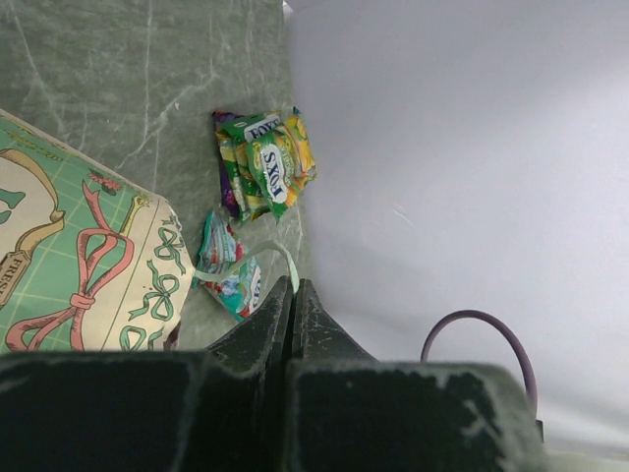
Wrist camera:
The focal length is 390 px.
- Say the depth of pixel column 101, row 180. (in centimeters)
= 18.7
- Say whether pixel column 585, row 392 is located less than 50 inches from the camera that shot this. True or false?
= True
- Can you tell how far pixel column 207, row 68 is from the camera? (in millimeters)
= 592
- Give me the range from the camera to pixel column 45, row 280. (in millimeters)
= 162
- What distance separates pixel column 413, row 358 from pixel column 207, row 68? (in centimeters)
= 72.6
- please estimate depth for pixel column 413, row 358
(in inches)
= 34.7
